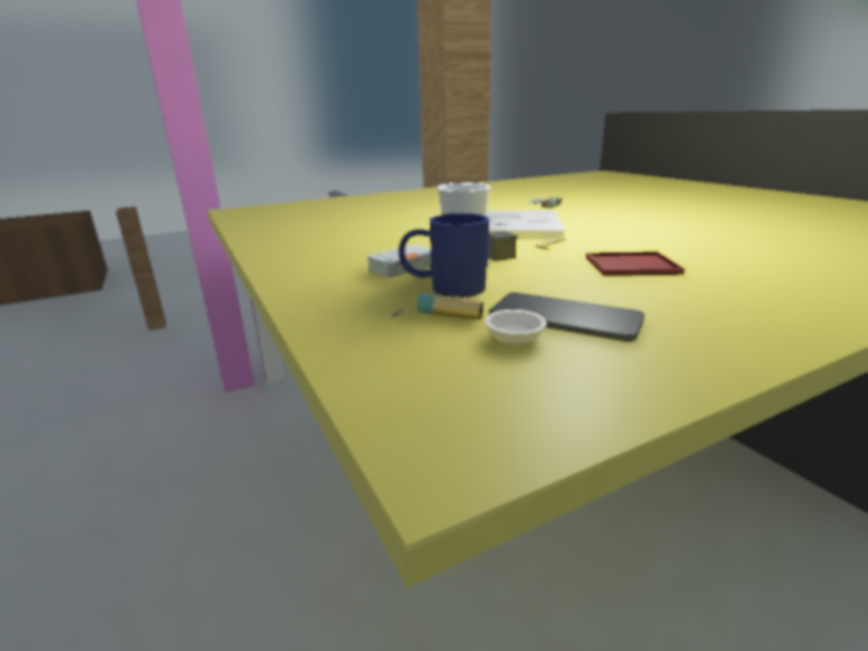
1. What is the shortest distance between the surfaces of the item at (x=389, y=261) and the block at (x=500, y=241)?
8.2 cm
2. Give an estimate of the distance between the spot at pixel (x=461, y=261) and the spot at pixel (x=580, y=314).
14.6 cm
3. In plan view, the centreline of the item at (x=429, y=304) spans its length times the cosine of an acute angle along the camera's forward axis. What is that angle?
69 deg
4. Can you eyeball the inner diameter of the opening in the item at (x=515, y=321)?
5.0 cm
